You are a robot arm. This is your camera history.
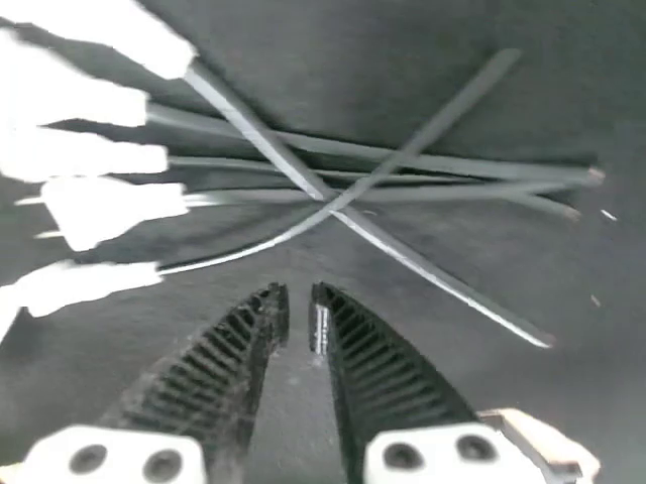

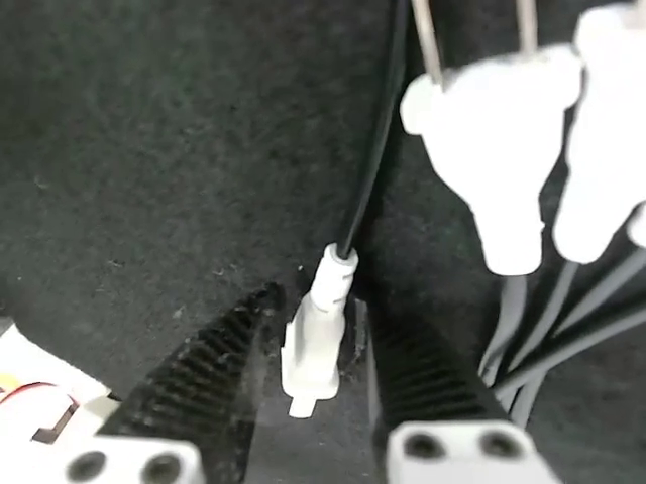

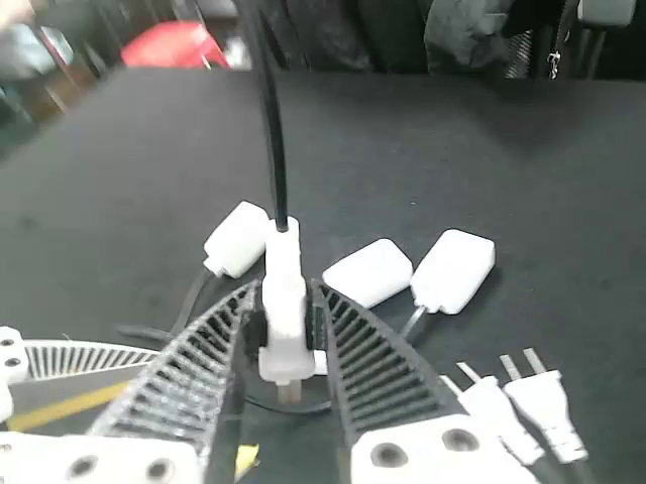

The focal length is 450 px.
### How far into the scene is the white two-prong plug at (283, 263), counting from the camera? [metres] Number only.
0.131

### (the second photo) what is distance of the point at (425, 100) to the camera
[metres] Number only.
0.076

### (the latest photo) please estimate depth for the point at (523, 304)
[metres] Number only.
0.254

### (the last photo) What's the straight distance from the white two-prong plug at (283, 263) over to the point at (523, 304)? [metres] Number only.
0.175

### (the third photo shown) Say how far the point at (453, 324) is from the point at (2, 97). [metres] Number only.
1.842

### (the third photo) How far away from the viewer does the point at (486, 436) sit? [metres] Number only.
0.077

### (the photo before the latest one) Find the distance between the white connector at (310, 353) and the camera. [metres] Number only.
0.121

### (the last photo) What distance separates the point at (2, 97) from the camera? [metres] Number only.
1.547

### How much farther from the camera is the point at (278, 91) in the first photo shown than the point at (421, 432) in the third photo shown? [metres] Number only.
0.048

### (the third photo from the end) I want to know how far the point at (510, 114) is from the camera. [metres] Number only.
0.131

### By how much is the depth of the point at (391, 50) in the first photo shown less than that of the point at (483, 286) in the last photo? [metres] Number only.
0.150

